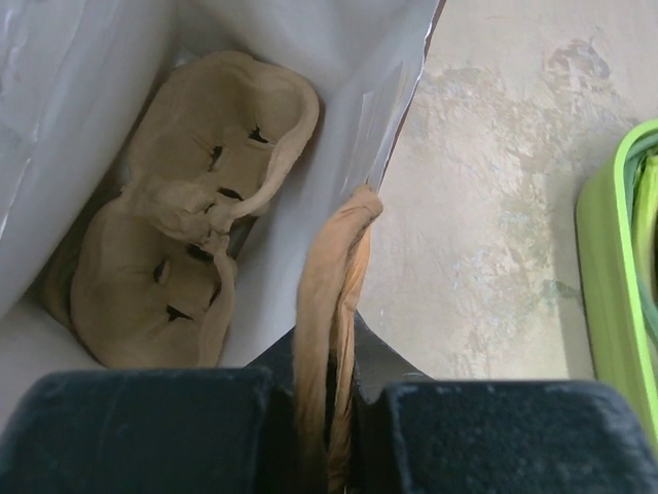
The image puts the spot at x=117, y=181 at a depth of 24.4 centimeters.
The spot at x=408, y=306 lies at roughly 36.5 centimeters from the camera.
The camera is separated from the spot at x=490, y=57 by 42.5 centimeters.
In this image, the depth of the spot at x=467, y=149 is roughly 40.2 centimeters.
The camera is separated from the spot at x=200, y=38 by 24.4 centimeters.
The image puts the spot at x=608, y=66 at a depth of 44.4 centimeters.
